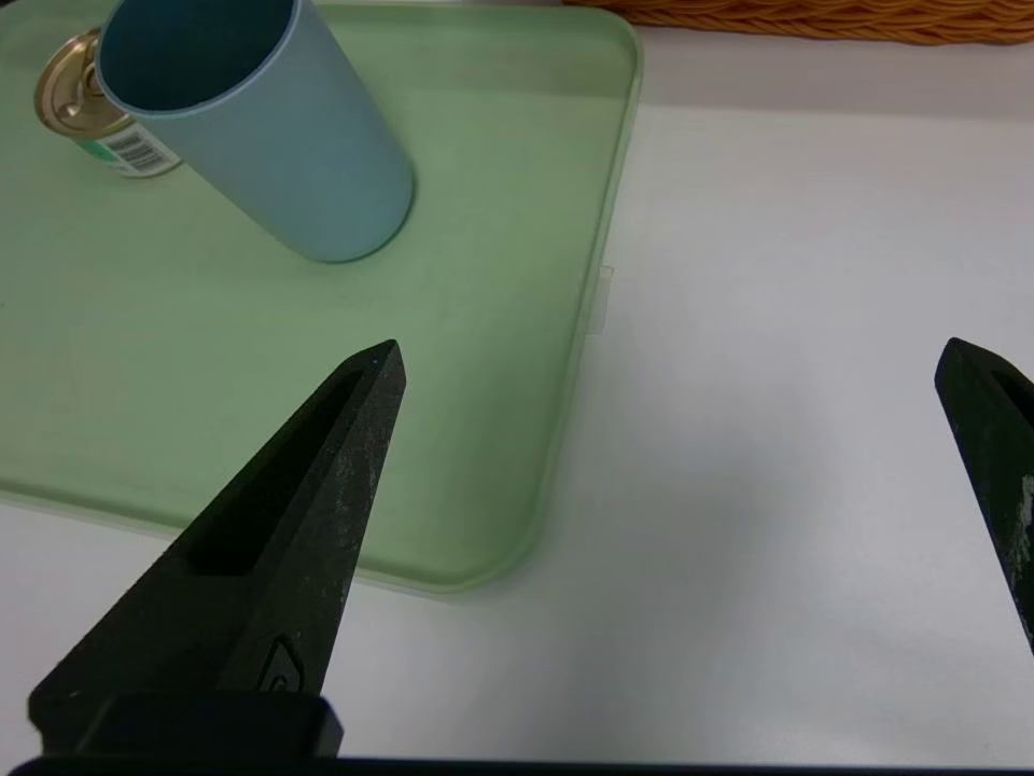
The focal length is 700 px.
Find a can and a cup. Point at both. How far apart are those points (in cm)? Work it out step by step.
Can: at (91, 119), depth ≈ 32.0 cm
Cup: at (259, 130), depth ≈ 22.6 cm
Offset across the image ≈ 13.2 cm
Depth offset = 32.0 − 22.6 = 9.4 cm
Total distance = √(offset across the image² + depth offset²) = √(13.2² + 9.4²) = 16.2 cm
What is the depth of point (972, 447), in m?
0.105
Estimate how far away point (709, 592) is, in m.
0.245
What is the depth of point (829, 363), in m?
0.265
